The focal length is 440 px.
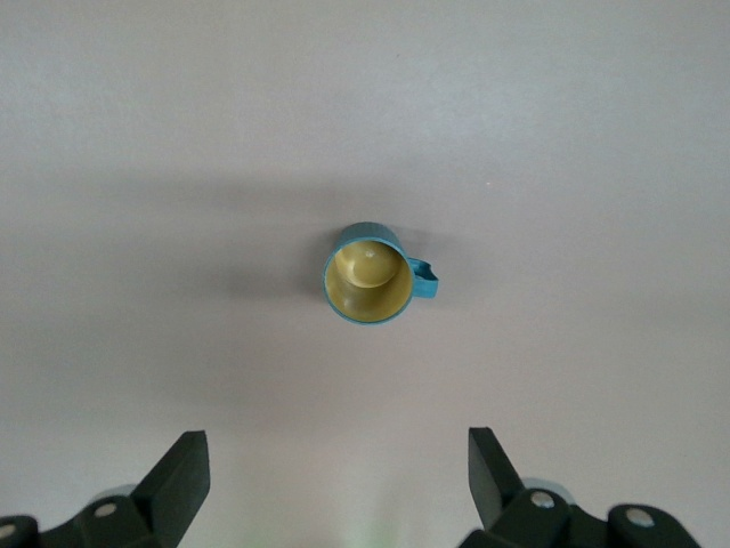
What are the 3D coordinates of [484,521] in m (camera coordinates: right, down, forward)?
(0.034, 0.072, 0.129)

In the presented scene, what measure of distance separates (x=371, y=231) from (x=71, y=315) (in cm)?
36.2

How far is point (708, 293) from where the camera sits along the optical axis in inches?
19.02

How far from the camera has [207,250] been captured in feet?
1.565

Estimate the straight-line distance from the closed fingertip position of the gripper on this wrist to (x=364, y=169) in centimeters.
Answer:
33.2

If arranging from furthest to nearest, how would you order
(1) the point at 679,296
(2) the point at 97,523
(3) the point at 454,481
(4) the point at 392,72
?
1. (3) the point at 454,481
2. (1) the point at 679,296
3. (4) the point at 392,72
4. (2) the point at 97,523

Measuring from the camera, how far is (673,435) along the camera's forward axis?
1.757 ft

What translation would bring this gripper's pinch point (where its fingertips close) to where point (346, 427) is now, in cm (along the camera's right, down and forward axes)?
(-1.6, 12.6, 37.6)

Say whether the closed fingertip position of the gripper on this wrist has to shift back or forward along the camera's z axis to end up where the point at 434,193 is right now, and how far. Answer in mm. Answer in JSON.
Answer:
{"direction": "forward", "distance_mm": 293}

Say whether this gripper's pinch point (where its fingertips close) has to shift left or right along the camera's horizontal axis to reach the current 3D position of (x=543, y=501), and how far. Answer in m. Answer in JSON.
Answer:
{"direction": "right", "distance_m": 0.052}

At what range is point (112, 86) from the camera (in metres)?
0.430

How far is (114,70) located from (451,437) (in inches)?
21.38

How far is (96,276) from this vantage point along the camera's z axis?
487mm

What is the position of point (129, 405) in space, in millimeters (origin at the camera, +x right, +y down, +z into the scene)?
(-291, 159, 534)

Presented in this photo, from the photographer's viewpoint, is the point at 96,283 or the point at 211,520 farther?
the point at 211,520

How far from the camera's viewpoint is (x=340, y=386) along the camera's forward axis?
523 millimetres

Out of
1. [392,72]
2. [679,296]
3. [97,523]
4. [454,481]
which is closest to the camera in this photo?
[97,523]

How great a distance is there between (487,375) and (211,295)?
0.329 metres

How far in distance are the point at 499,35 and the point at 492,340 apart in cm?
31.4

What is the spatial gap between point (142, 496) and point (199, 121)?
40.2cm

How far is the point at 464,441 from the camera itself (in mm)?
543

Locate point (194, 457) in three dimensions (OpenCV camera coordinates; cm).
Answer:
(-5.5, 5.7, 13.8)

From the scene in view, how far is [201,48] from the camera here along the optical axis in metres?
0.420

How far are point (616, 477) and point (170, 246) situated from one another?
608 millimetres

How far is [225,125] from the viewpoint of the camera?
439 mm

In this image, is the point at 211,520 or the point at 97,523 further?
the point at 211,520

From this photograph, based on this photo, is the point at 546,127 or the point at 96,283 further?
the point at 96,283
